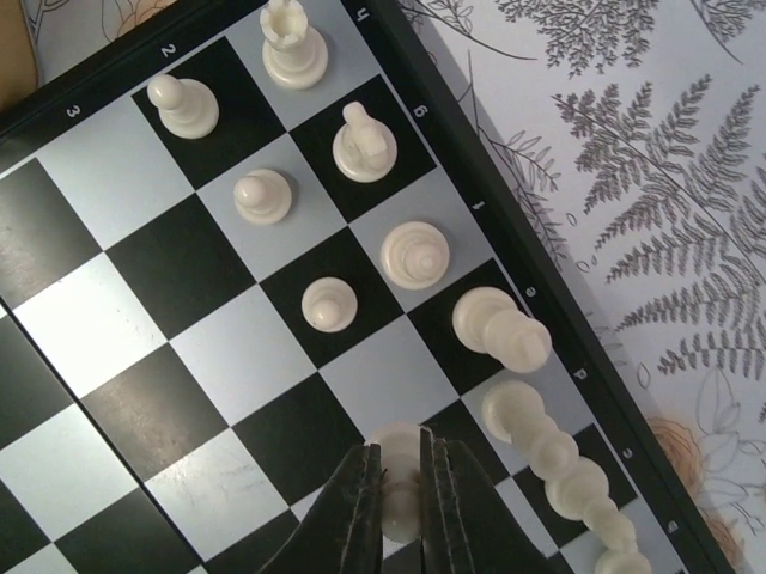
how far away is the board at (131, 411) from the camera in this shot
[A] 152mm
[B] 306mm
[A]
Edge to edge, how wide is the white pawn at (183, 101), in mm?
15mm
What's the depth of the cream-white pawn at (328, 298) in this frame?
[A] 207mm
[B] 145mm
[B]
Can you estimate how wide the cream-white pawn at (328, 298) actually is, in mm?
16mm
